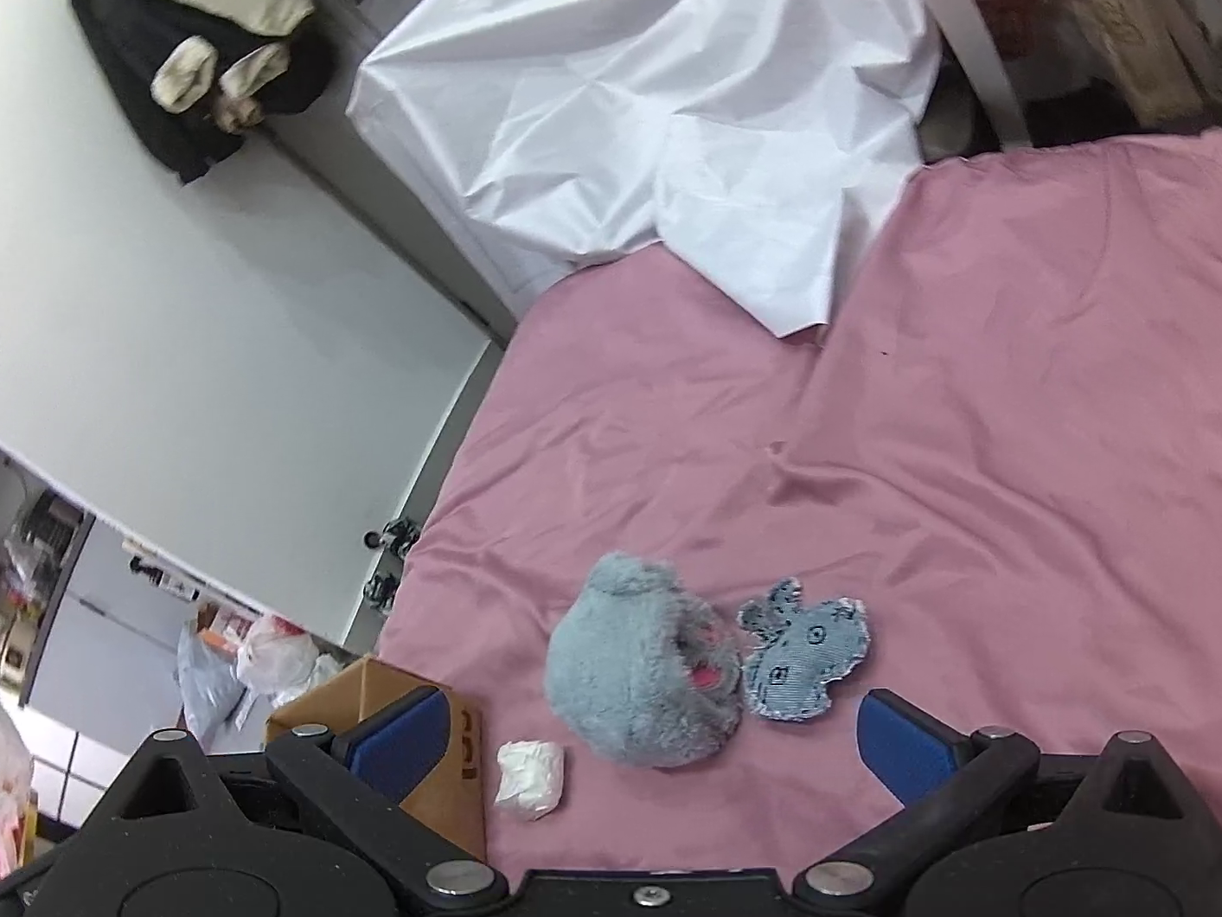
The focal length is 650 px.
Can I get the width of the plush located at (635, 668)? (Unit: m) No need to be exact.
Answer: Probably around 0.09 m.
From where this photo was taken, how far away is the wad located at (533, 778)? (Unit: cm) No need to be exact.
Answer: Estimated at 33 cm.
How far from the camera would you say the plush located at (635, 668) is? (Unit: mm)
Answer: Maybe 262 mm.
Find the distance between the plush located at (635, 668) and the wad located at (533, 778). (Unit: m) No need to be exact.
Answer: About 0.11 m.
